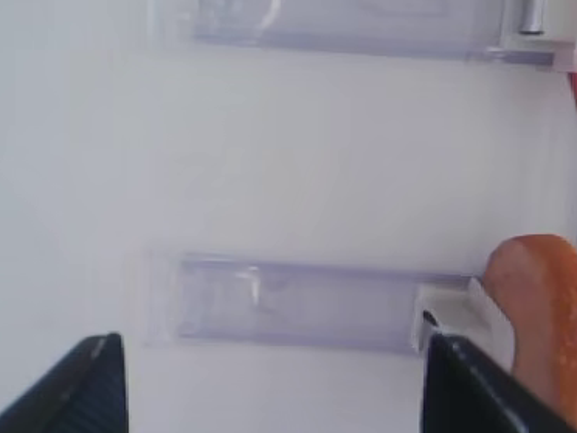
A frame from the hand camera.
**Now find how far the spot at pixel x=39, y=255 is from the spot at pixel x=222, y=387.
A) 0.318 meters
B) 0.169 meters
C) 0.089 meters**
C

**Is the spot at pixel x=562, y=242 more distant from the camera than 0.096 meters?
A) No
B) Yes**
B

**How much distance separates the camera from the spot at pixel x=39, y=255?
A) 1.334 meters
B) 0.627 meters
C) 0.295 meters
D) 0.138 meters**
C

